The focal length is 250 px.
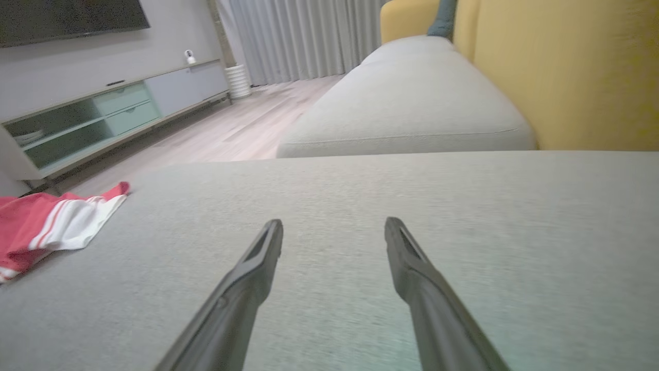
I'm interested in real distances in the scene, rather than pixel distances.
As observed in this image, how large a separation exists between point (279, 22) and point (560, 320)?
4.146 meters

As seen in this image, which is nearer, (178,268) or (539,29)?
(178,268)

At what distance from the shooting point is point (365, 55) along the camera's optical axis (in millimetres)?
3330

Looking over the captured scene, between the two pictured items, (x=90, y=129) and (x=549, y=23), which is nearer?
(x=549, y=23)

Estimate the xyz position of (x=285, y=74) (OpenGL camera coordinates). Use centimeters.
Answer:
(-64.0, 193.0, -369.6)

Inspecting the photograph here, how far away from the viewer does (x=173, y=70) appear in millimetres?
2264

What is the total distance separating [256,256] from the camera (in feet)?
0.290

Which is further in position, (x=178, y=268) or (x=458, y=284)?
(x=178, y=268)

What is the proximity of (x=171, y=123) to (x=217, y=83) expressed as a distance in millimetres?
657

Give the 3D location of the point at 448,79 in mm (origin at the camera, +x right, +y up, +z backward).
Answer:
(326, 349, -692)

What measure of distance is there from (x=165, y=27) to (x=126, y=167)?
170.4cm

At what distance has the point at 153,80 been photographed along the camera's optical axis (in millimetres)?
2099

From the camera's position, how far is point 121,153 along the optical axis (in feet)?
6.858

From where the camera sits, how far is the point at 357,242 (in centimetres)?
20.9

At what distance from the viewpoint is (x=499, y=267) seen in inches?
6.55

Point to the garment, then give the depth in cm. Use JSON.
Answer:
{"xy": [47, 224], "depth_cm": 30.4}

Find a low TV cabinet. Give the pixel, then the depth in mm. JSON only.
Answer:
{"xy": [103, 113], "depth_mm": 1778}

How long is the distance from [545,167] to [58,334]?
0.479 meters

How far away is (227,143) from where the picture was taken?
179.7 cm
